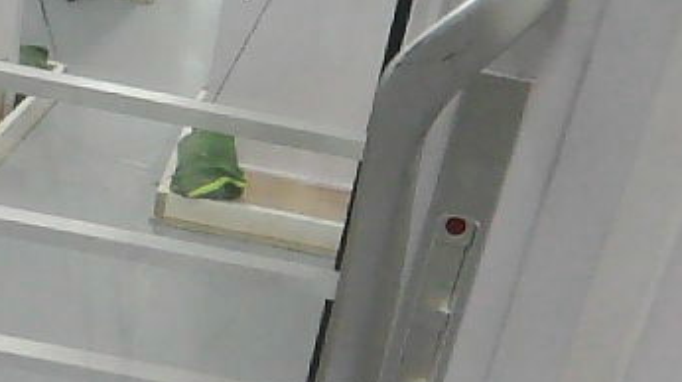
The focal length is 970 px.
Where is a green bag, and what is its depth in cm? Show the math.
Position in the image: (211, 172)
Edges: (175, 162), (240, 167)
Apparent size = √((240 − 175)² + (167 − 162)²) = 65 px
Real size ≈ 2.9 cm
Distance = focal length × real size ÷ apparent size = 970 × 2.9 ÷ 65 = 43.3 cm
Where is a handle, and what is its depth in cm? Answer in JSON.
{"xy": [460, 77], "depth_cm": 35.0}
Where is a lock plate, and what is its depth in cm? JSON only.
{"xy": [448, 296], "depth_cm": 42.6}
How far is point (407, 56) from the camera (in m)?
0.350
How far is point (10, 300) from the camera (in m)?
0.459
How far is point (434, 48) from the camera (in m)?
0.347
